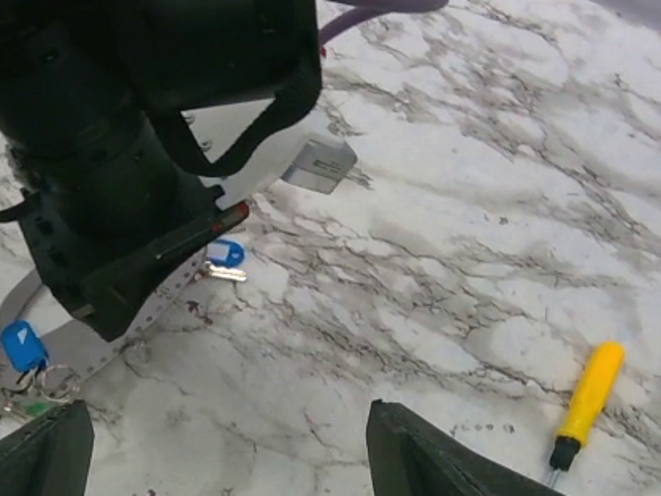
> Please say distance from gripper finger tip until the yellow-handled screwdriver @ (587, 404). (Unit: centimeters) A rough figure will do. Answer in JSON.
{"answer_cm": 32}
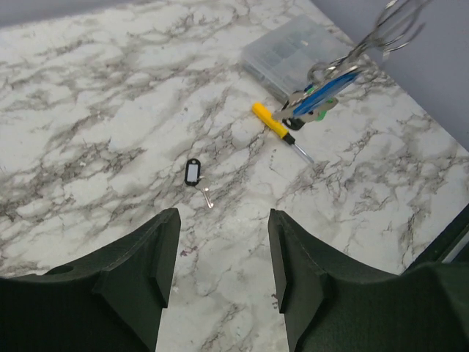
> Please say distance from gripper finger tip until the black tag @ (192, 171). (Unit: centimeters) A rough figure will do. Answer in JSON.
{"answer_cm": 30}
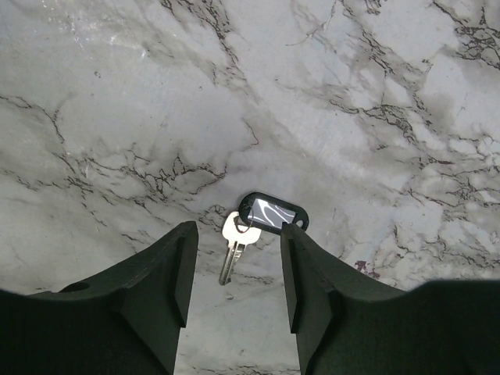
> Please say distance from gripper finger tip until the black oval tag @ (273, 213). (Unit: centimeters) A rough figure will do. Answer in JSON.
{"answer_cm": 5}
